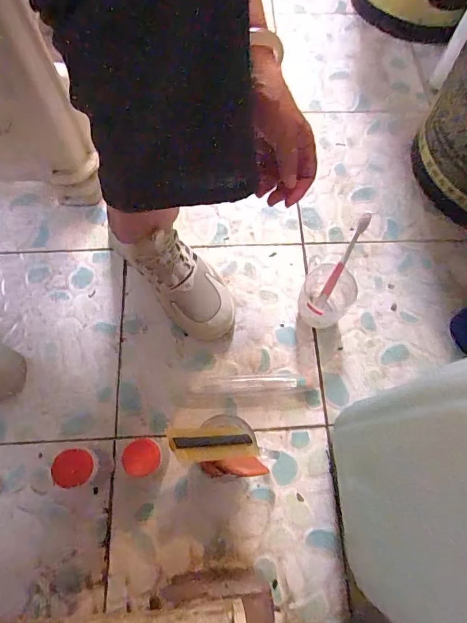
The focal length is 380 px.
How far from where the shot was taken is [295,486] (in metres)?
0.512

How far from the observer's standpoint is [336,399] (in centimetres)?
54.6

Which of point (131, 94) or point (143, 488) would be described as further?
point (143, 488)

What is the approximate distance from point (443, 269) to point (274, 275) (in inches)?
10.60

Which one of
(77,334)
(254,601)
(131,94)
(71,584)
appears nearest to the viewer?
(131,94)

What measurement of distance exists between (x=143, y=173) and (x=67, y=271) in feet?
0.912

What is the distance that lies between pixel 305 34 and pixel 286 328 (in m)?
0.731

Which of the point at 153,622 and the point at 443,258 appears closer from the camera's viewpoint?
the point at 153,622

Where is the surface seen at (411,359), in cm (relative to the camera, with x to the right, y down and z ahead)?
(27.3, 7.4, 57.3)

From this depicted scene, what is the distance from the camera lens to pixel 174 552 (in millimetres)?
485

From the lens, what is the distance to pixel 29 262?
62.3cm

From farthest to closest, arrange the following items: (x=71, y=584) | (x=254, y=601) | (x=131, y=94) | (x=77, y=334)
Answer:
(x=77, y=334)
(x=71, y=584)
(x=254, y=601)
(x=131, y=94)

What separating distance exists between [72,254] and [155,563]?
47.2cm

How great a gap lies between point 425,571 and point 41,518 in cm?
45.7

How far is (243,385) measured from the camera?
559mm

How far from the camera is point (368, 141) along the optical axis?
2.302 feet

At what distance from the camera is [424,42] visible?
2.438 ft

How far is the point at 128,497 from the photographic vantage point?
0.505 metres

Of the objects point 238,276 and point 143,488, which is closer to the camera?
point 143,488

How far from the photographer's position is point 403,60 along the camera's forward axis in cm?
75.7

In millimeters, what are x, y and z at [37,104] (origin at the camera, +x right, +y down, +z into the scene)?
(-257, -272, 501)

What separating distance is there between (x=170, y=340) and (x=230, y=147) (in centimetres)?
30.3

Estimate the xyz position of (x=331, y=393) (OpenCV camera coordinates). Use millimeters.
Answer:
(144, 121, 551)
